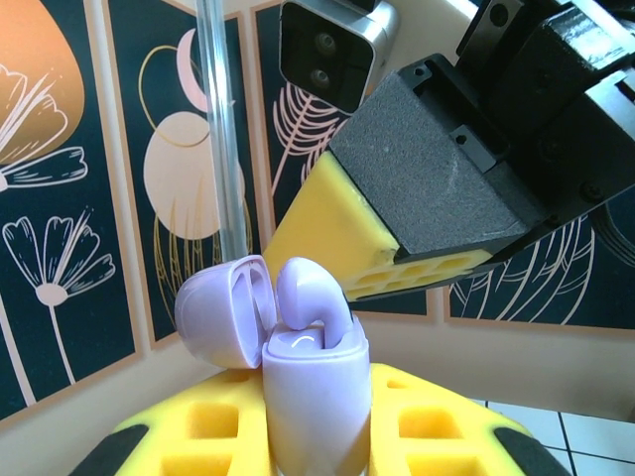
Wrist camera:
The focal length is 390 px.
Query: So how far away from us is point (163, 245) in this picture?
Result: The z-distance from the camera to point (163, 245) is 28.1 in.
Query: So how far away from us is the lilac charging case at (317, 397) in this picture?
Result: The z-distance from the camera to the lilac charging case at (317, 397) is 2.7 in.
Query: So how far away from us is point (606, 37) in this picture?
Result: The z-distance from the camera to point (606, 37) is 3.7 in.
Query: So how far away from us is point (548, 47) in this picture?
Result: The z-distance from the camera to point (548, 47) is 3.8 in.
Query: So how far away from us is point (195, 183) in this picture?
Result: The z-distance from the camera to point (195, 183) is 31.1 in.
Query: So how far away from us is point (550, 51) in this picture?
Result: The z-distance from the camera to point (550, 51) is 3.8 in.
